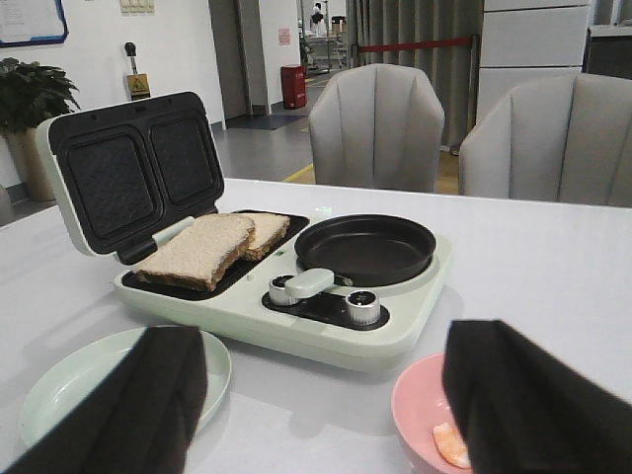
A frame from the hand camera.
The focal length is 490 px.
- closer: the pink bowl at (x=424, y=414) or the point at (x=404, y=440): the point at (x=404, y=440)
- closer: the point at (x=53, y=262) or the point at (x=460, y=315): the point at (x=460, y=315)
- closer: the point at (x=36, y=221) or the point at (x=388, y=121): the point at (x=36, y=221)
